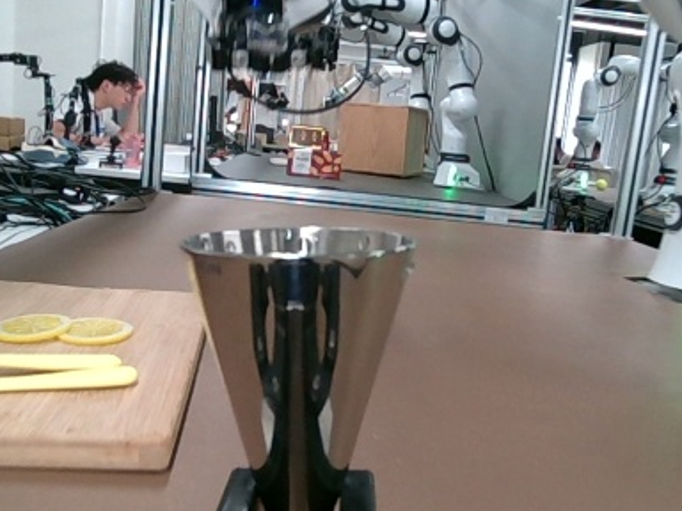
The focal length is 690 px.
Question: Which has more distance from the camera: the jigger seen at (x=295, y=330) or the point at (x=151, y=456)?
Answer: the point at (x=151, y=456)

